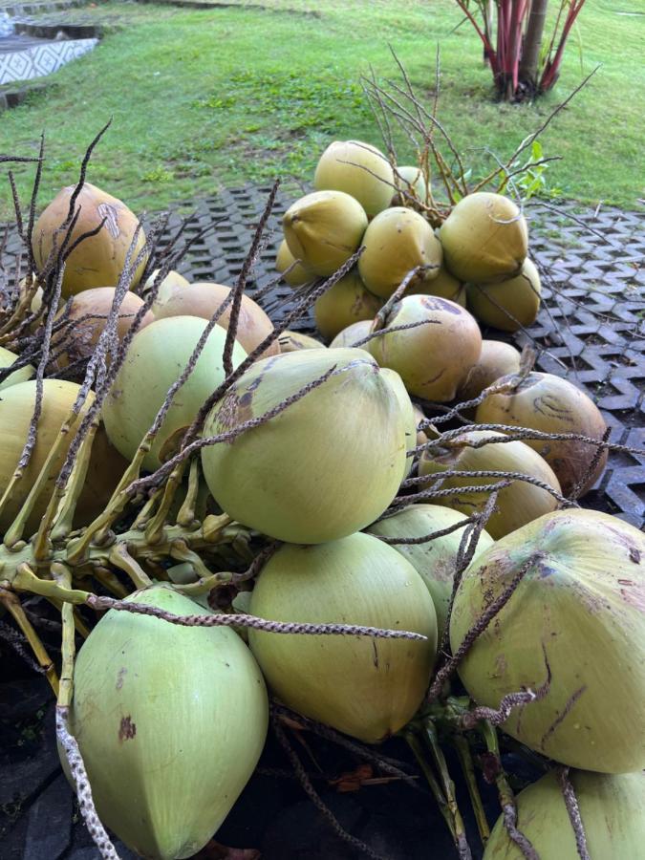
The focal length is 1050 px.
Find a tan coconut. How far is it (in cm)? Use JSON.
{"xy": [493, 460], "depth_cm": 130.7}
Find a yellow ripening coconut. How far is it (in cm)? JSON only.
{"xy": [346, 662], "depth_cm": 99.1}
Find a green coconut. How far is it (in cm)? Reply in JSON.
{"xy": [309, 446], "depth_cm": 97.0}
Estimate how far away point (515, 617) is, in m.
0.928
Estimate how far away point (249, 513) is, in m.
1.008
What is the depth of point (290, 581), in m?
1.033
